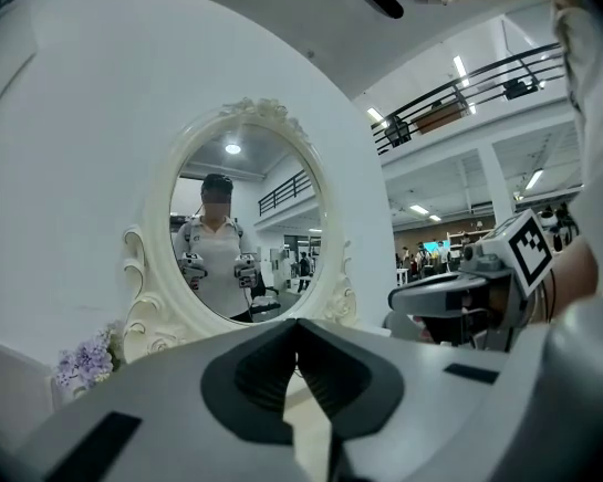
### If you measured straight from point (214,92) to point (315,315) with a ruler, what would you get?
about 68.8 cm

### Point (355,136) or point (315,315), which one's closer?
point (315,315)

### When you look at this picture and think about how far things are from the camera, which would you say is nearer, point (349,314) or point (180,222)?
point (180,222)

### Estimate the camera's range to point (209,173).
about 35.6 cm

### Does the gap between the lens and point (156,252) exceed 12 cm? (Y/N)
Y

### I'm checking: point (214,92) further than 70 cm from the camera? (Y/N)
N

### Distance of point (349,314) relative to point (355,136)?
about 86.4 cm

